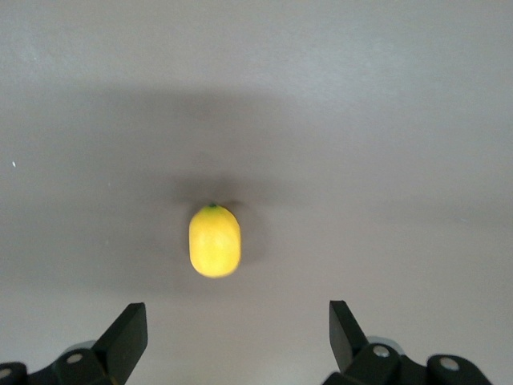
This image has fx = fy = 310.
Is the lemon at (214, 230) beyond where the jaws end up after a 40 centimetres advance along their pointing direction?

no

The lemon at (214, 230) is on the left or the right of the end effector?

left

